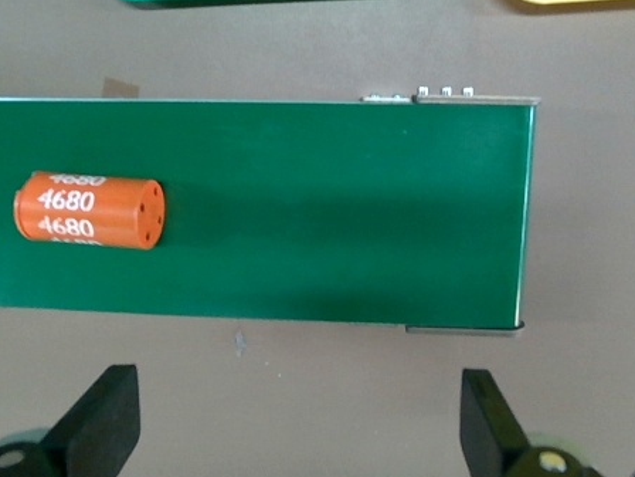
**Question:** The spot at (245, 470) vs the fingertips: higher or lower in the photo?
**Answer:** Lower.

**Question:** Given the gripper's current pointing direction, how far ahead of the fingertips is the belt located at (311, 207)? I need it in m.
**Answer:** 0.205 m.

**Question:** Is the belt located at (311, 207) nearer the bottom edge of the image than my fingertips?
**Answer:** No.

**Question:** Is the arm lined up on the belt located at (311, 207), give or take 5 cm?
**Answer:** Yes.

